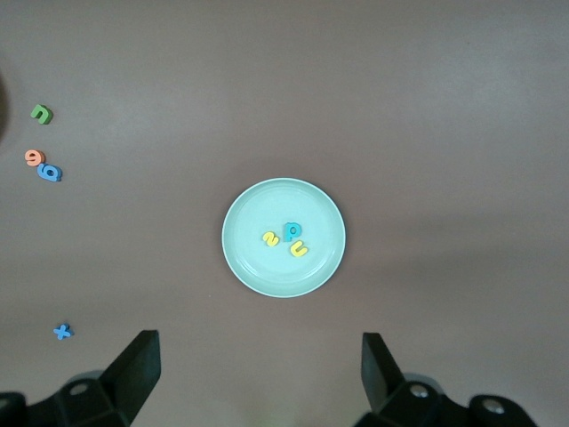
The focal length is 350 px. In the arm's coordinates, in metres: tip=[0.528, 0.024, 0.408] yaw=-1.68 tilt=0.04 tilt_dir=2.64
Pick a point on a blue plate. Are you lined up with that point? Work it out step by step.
Blue plate: at (289, 208)
Where the gripper would land: (281, 213)
Offset right in the picture ≈ 0.012 m
Offset up in the picture ≈ 0.007 m
Picture right, in the arm's axes = (cos(yaw), sin(yaw)) = (cos(-1.68), sin(-1.68)) = (-0.109, -0.994)
Picture up, in the arm's axes = (-sin(yaw), cos(yaw)) = (0.994, -0.109)
Move = offset right × picture right + offset up × picture up = 0.012 × (-0.109, -0.994) + 0.007 × (0.994, -0.109) = (0.006, -0.013) m
New position = tip + move = (0.528, 0.024) + (0.006, -0.013) = (0.534, 0.011) m
Distance to move = √(0.006² + (-0.013)²) = 0.014 m
Lined up (within 0.02 m)? 0.014 < 0.02, so yes
